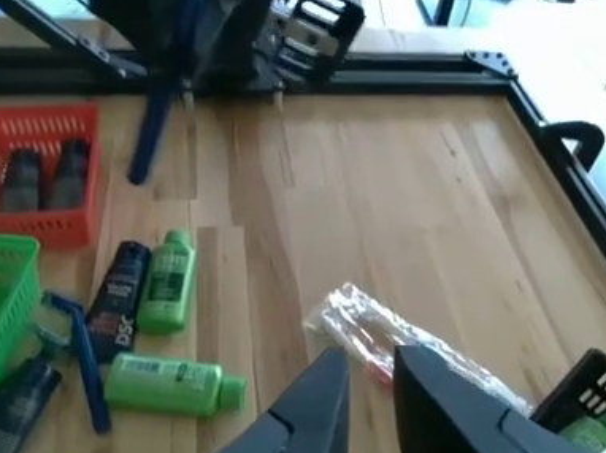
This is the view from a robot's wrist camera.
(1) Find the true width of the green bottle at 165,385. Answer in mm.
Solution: 37 millimeters
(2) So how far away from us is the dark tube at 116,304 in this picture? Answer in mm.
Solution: 406 millimeters
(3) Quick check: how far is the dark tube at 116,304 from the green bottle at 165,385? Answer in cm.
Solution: 8.8 centimeters
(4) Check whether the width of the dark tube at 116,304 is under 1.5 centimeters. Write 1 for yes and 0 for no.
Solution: 0
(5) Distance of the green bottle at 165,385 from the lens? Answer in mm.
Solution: 363 millimeters
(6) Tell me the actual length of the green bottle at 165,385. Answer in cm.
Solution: 9.7 centimeters
